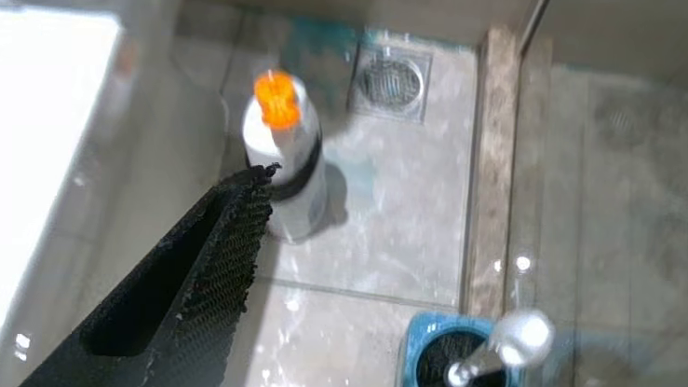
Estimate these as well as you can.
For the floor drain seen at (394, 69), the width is 10 cm.
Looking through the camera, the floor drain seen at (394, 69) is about 80 cm away.
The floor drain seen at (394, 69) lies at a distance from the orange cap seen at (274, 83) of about 34 cm.
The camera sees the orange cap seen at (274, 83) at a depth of 48 cm.
